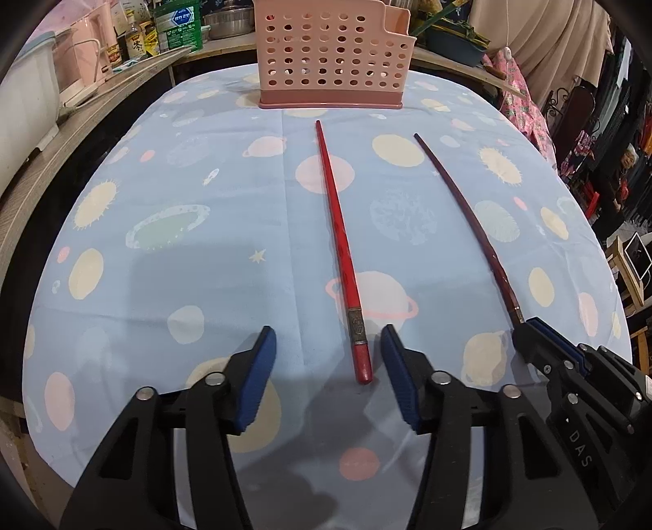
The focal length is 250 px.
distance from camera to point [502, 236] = 170mm
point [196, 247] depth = 150mm
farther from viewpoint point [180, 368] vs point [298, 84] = Point [298, 84]
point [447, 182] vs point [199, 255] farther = Point [447, 182]
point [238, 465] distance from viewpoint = 88mm
